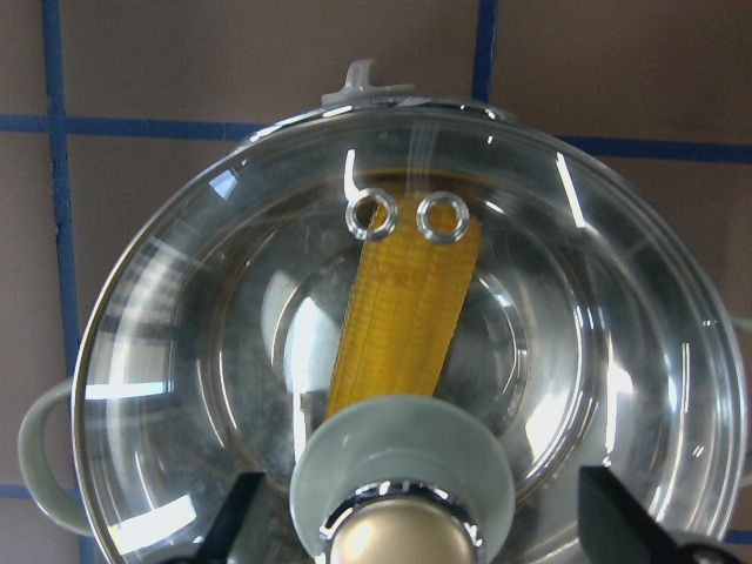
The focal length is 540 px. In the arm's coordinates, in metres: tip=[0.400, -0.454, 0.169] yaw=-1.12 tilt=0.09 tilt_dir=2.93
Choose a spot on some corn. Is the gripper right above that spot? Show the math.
Corn: at (411, 284)
Spot straight below the gripper: (419, 482)
Error right in the picture: about -0.002 m
Error up in the picture: about 0.046 m
Picture right, in the arm's axes = (cos(yaw), sin(yaw)) = (cos(-1.12), sin(-1.12)) = (0.436, -0.900)
Picture up, in the arm's axes = (-sin(yaw), cos(yaw)) = (0.900, 0.436)
Move = error right * picture right + error up * picture up = -0.002 * (0.436, -0.900) + 0.046 * (0.900, 0.436) = (0.041, 0.022) m
Target = tip + move = (0.400, -0.454) + (0.041, 0.022) = (0.441, -0.432) m
Distance to move = sqrt(0.041^2 + 0.022^2) = 0.047 m
Lined up (within 0.02 m)? 0.047 >= 0.02, so no
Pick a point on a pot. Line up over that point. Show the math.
Pot: at (581, 340)
Spot straight below the gripper: (419, 482)
Error right in the picture: about 0.079 m
Error up in the picture: about 0.013 m
Picture right, in the arm's axes = (cos(yaw), sin(yaw)) = (cos(-1.12), sin(-1.12)) = (0.436, -0.900)
Picture up, in the arm's axes = (-sin(yaw), cos(yaw)) = (0.900, 0.436)
Move = error right * picture right + error up * picture up = 0.079 * (0.436, -0.900) + 0.013 * (0.900, 0.436) = (0.046, -0.065) m
Target = tip + move = (0.400, -0.454) + (0.046, -0.065) = (0.446, -0.519) m
Distance to move = sqrt(0.046^2 + (-0.065)^2) = 0.080 m
Lined up already (within 0.02 m)? 0.080 >= 0.02, so no
